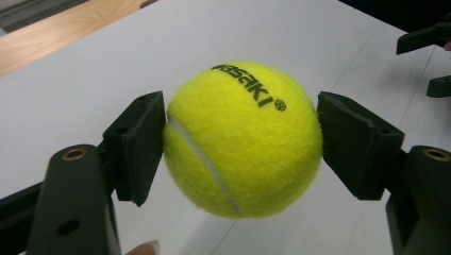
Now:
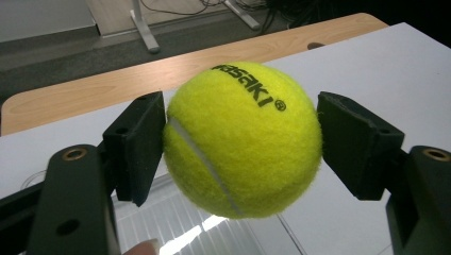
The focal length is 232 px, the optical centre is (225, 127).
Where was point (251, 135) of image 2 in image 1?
moved
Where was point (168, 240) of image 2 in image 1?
out of view
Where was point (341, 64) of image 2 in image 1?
[173, 22]
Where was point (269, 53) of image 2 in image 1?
[87, 29]
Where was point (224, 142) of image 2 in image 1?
moved
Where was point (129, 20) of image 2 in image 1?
out of view
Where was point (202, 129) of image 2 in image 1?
moved
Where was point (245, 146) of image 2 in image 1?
moved
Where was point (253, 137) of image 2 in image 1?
moved
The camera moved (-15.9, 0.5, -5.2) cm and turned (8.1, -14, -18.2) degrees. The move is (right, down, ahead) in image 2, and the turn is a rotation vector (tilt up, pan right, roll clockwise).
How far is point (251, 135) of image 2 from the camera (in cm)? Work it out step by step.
Same point in image 1: it moved, so can't triangulate
Depth by eye ~ 6.5 cm
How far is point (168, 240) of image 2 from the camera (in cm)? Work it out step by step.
Same point in image 1: out of view, so can't triangulate
Depth by eye ~ 21.3 cm
